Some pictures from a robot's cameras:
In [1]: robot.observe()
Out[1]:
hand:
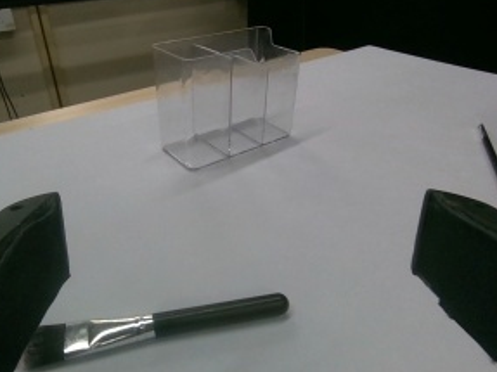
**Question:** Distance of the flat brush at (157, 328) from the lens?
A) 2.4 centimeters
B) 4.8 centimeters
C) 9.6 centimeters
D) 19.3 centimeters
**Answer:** D

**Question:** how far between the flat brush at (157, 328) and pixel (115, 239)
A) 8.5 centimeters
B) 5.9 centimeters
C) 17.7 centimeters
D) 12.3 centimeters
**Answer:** A

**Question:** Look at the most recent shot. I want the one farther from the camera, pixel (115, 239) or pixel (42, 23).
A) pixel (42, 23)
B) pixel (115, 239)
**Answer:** A

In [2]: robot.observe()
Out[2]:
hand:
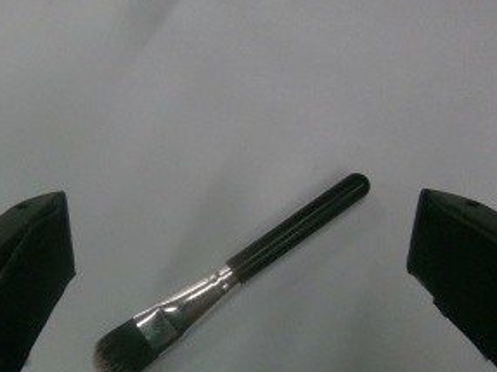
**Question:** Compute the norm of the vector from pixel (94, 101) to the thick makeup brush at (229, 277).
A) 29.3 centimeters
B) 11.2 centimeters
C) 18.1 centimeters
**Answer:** B

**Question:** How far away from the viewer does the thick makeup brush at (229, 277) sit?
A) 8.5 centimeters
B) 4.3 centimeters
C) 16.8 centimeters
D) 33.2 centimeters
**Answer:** C

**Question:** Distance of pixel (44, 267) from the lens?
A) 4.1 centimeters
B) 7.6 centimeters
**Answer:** B

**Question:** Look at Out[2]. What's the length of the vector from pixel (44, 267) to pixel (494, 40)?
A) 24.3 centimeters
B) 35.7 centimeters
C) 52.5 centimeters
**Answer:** A

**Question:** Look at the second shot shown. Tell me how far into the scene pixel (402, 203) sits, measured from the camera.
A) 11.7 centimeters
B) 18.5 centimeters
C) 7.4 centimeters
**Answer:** B

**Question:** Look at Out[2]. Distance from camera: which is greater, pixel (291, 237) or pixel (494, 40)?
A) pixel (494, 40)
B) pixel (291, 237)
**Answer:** A

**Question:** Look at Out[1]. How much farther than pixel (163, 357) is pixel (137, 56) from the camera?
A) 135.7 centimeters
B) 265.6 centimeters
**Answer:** A

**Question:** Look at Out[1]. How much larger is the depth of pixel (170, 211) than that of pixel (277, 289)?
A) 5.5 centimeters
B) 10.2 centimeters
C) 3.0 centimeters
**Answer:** A

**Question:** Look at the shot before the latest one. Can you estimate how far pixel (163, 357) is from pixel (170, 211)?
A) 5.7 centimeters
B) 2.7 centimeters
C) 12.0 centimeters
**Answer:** C

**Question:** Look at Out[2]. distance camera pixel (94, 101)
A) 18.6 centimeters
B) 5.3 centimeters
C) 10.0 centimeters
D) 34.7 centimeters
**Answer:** A

